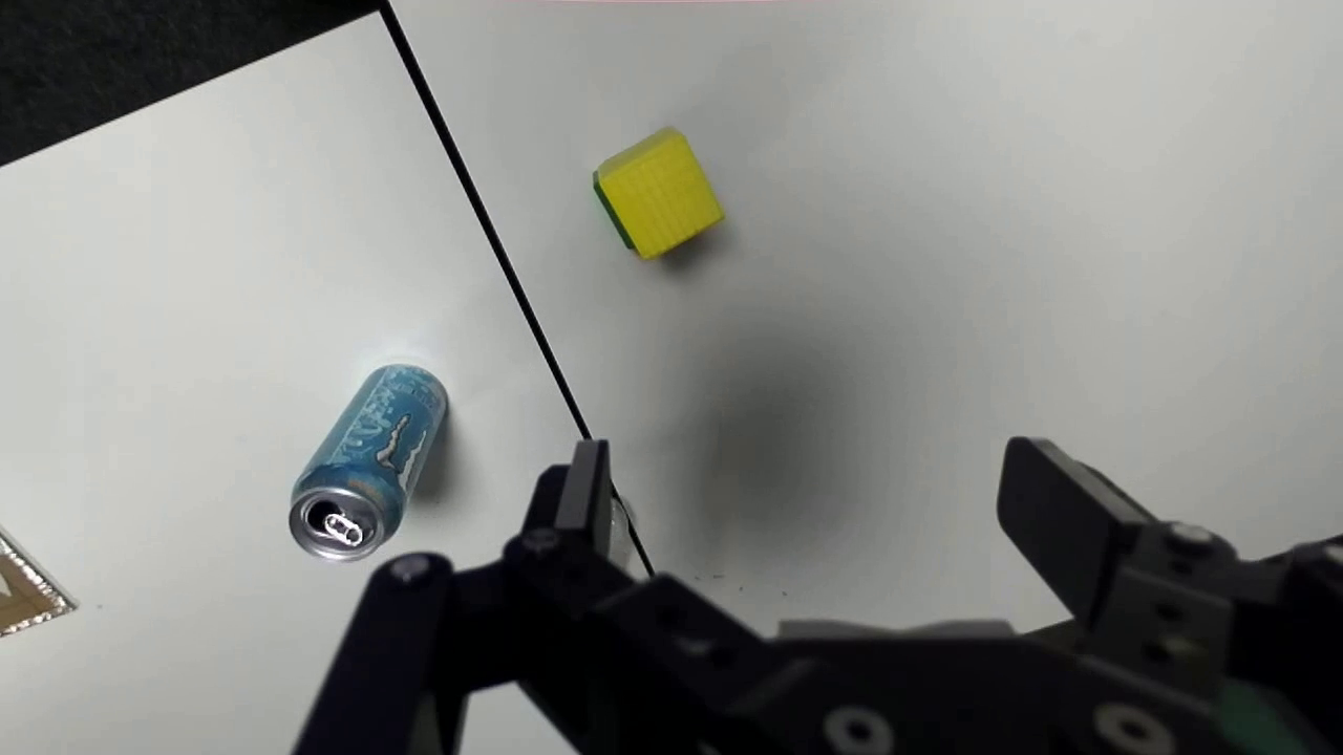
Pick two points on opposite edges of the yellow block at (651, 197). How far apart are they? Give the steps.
Real size ≈ 5.2 cm
Edge pixels: (613, 219), (701, 170)
Size in pixels = √((701 - 613)² + (219 - 170)²) = 101 px
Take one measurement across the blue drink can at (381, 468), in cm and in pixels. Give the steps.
Real size ≈ 6.1 cm
Edge pixels: (324, 440), (414, 485)
Size in pixels = √((414 - 324)² + (485 - 440)²) = 101 px
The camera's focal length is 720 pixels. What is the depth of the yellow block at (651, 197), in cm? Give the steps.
Depth = focal length × real size / size in pixels = 720 × 5.2 / 101 = 37.1 cm
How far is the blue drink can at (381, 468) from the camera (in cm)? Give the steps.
Depth = focal length × real size / size in pixels = 720 × 6.1 / 101 = 43.5 cm
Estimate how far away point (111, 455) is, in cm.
57.2
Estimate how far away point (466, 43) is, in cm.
46.5
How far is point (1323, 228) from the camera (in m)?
0.574
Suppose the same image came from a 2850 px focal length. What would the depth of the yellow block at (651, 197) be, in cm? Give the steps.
Depth = focal length × real size / size in pixels = 2850 × 5.2 / 101 = 146.7 cm
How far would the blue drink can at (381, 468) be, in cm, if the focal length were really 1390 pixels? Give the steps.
Depth = focal length × real size / size in pixels = 1390 × 6.1 / 101 = 84.0 cm
